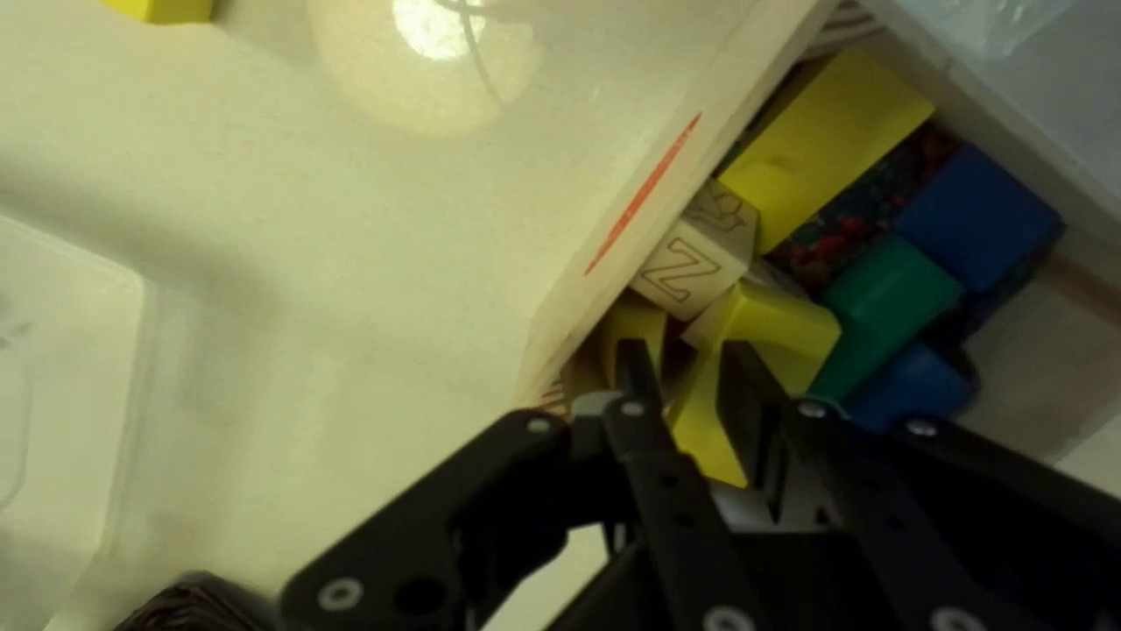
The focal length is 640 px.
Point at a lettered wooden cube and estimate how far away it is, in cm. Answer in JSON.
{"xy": [687, 266], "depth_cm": 18.2}
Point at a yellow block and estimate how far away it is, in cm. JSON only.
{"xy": [775, 319], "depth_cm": 17.6}
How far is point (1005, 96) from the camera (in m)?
0.192
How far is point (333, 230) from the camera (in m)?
0.222
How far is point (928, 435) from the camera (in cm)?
11.7
